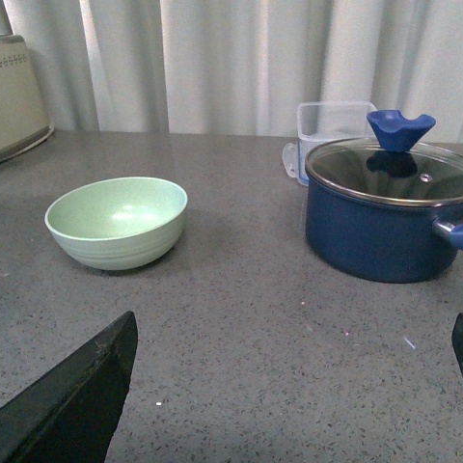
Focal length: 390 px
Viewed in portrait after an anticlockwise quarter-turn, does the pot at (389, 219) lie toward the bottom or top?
top
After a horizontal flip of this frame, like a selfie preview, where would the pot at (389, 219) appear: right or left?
left
